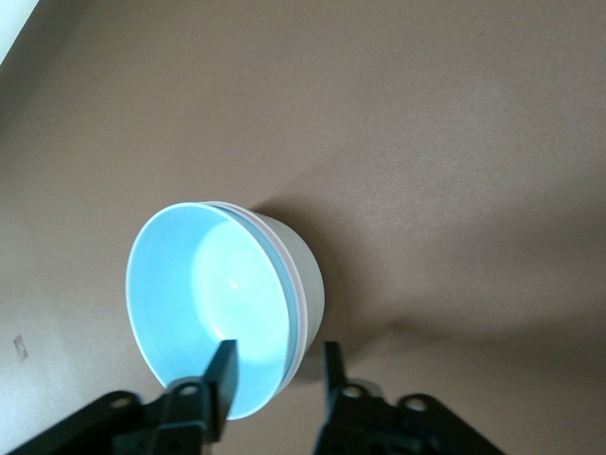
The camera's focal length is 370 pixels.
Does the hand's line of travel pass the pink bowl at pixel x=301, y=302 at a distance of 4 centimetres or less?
yes

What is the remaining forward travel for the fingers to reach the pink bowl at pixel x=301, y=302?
About 3 centimetres along the axis.

